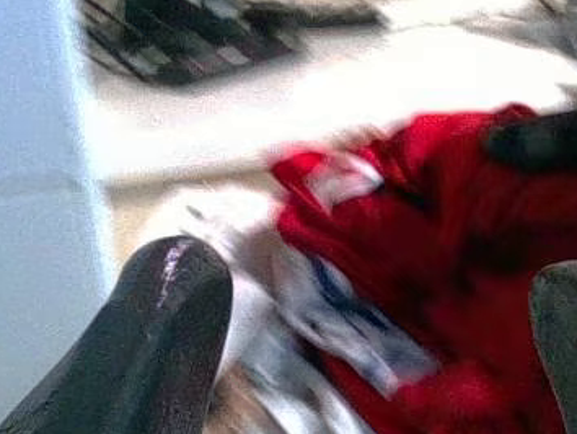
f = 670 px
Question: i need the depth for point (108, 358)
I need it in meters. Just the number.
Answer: 0.069

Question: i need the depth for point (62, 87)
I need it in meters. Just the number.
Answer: 0.303

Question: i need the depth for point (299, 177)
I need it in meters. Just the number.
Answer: 0.361

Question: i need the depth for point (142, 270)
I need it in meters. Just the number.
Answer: 0.088

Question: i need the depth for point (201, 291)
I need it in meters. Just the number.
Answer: 0.088

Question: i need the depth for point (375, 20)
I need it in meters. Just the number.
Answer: 0.989

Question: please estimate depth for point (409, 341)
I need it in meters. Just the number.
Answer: 0.305

